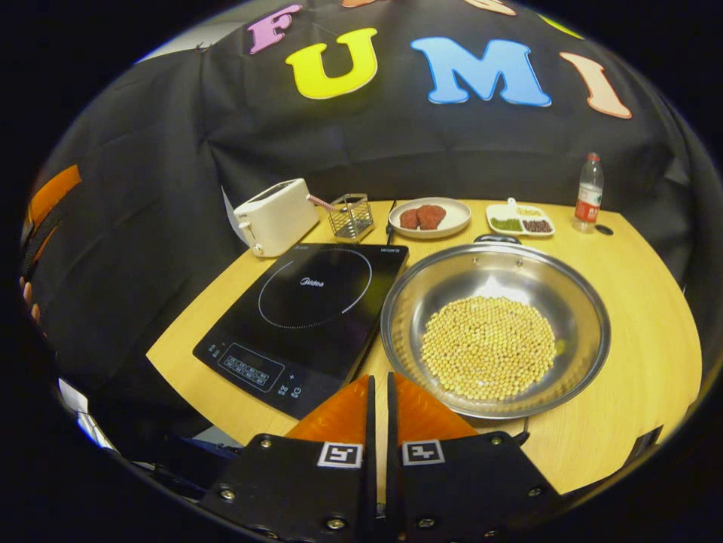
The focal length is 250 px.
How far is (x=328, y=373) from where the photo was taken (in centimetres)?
23.9

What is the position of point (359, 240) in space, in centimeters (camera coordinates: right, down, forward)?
(-0.5, -8.4, 57.0)

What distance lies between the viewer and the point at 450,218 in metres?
0.58

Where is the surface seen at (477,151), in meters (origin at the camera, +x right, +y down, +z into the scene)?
(0.322, -0.390, 0.552)

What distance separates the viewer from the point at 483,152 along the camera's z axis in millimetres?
545

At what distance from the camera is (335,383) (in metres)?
0.23

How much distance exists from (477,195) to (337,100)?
55.4cm

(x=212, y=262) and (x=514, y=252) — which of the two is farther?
(x=212, y=262)

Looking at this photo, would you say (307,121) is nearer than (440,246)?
No

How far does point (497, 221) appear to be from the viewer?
1.644 ft

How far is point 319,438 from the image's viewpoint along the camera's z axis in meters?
0.08

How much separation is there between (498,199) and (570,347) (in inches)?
22.55

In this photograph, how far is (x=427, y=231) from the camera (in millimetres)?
495

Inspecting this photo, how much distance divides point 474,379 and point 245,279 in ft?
1.74

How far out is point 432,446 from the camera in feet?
0.20

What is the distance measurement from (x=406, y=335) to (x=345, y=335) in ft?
0.24

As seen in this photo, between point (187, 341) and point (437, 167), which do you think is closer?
point (187, 341)

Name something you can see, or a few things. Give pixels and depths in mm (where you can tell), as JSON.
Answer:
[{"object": "wire basket", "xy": [350, 216]}, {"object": "bottle", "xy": [589, 192]}, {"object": "white toaster", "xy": [276, 217], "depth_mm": 545}, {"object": "dark handle", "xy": [497, 237]}, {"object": "black induction cooktop", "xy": [314, 317], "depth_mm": 317}, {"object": "steel pot", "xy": [495, 339], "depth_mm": 256}]
